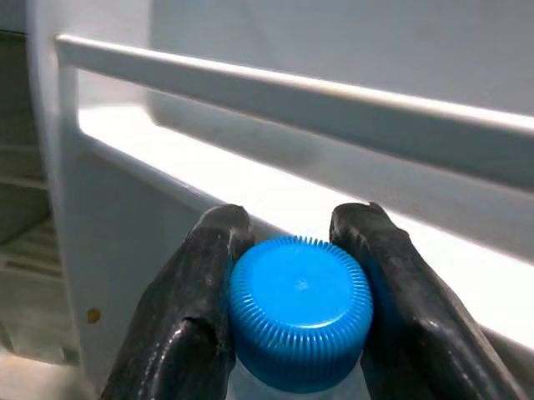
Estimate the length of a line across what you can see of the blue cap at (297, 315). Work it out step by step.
True size ≈ 2.8 cm
Edge pixels: (229, 315), (372, 315)
Size in the image = 372 - 229 = 143 px
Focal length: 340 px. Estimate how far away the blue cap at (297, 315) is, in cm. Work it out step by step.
Distance from the camera = focal length * true size / size in the image = 340 * 2.8 / 143 = 6.7 cm
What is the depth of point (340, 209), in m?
0.094
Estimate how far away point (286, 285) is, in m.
0.067
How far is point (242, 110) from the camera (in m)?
0.140
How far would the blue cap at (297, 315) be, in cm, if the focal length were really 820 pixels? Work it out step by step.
Distance from the camera = focal length * true size / size in the image = 820 * 2.8 / 143 = 16.1 cm
